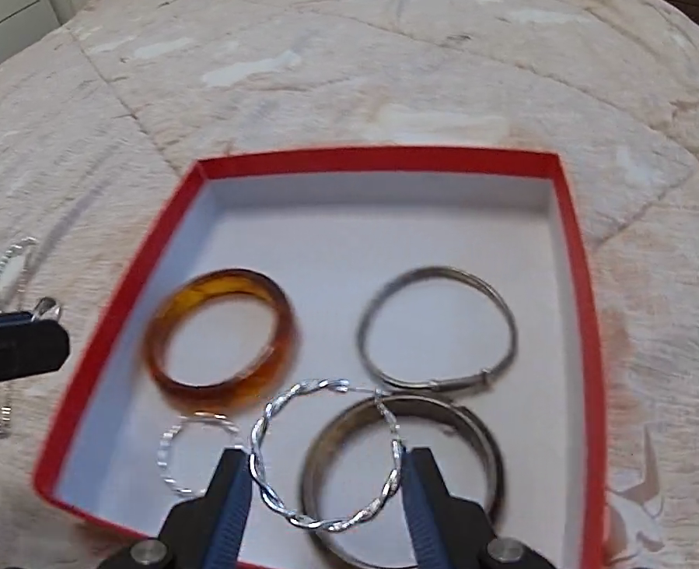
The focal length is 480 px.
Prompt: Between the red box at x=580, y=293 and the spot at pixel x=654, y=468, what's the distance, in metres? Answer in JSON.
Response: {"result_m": 0.074}

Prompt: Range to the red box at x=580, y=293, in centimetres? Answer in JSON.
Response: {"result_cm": 17.6}

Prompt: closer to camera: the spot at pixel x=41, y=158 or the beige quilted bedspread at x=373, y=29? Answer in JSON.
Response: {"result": "spot at pixel x=41, y=158"}

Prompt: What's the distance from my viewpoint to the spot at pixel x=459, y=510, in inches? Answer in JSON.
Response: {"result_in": 3.4}

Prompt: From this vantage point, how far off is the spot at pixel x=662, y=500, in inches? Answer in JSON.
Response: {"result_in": 5.2}

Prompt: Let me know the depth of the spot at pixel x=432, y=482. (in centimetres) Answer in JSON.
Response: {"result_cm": 9.7}

